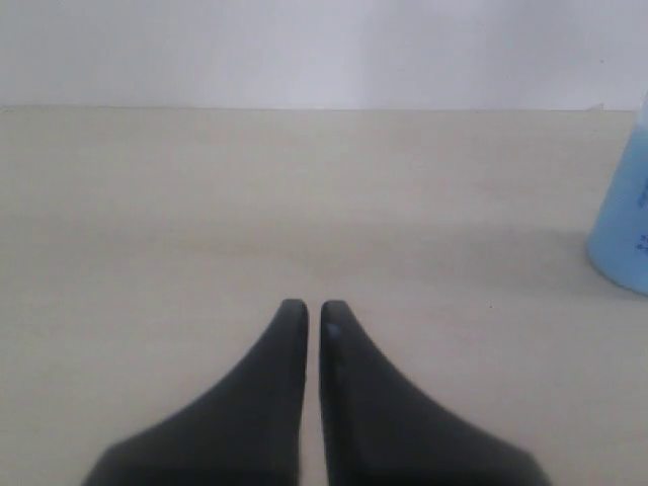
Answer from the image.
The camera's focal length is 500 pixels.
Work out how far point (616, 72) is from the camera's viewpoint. around 610 millimetres
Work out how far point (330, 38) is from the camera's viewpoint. around 598 millimetres
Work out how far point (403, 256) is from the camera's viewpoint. around 402 millimetres
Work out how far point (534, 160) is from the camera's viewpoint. around 534 millimetres
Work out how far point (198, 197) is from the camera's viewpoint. around 473 millimetres
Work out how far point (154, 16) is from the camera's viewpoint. around 586 millimetres
